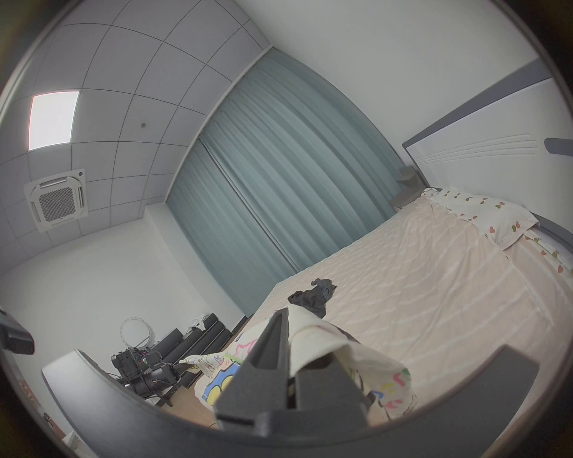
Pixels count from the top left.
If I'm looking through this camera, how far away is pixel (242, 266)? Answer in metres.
2.354

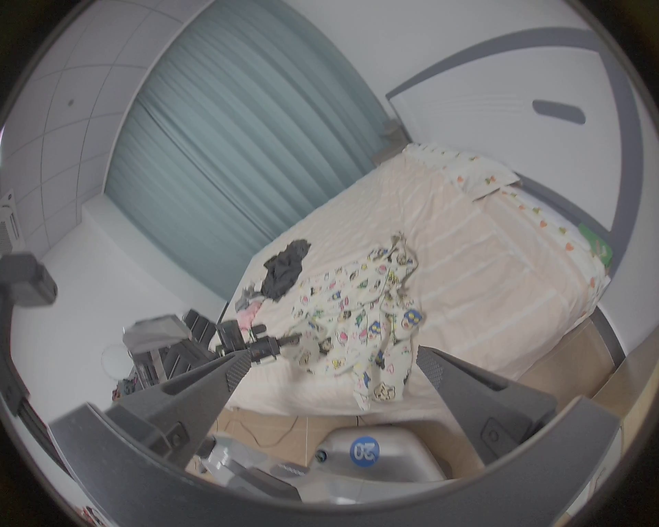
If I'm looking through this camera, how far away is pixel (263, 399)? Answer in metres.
0.522

